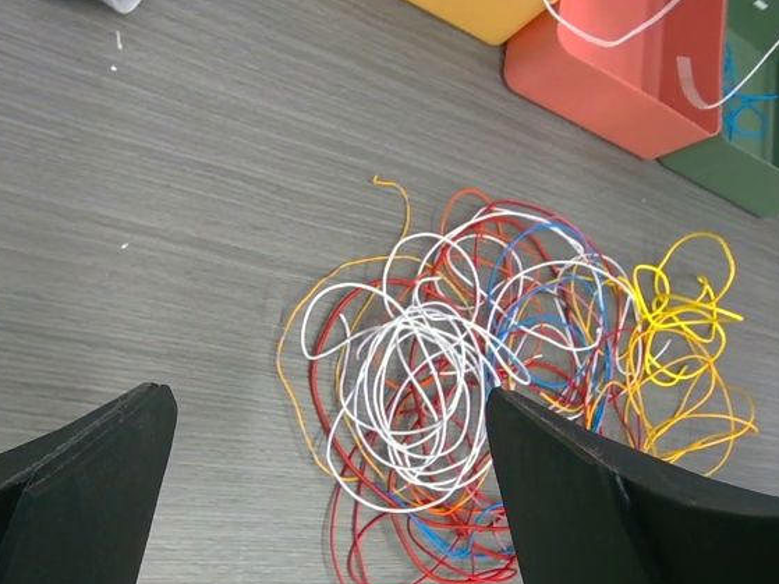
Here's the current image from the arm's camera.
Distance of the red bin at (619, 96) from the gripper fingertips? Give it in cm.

The fingertips are 39.4 centimeters from the red bin at (619, 96).

